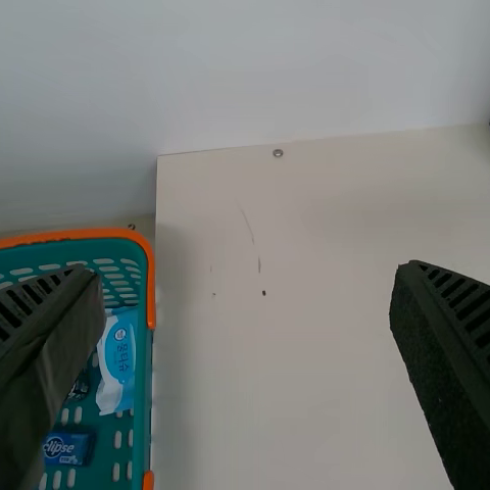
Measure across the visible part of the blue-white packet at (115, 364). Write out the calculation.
Actual size: about 13.4 cm
Endpoints: (113, 412), (118, 309)
Size in the image = sqrt((118 - 113)^2 + (412 - 309)^2) = 103 px
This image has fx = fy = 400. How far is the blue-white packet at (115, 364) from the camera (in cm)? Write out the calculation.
Distance = focal length * actual size / size in the image = 400 * 13.4 / 103 = 52.0 cm
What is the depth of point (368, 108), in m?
0.535
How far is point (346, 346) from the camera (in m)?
0.434
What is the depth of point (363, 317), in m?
0.448
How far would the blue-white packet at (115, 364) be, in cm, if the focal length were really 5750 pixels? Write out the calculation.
Distance = focal length * actual size / size in the image = 5750 * 13.4 / 103 = 748.1 cm
